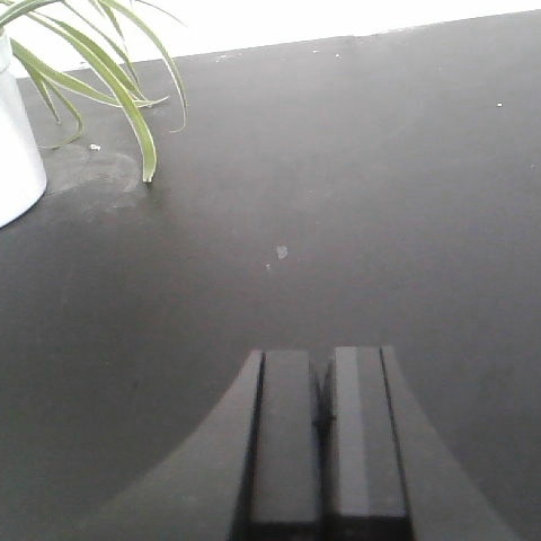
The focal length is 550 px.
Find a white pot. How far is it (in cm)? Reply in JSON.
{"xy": [9, 175], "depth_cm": 44.3}
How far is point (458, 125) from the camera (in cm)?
49.2
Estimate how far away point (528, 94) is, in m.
0.523
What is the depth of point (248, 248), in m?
0.386
